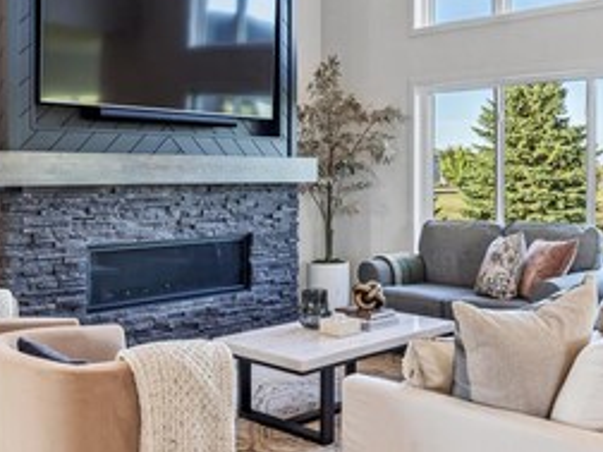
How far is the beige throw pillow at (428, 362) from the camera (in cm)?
228.9
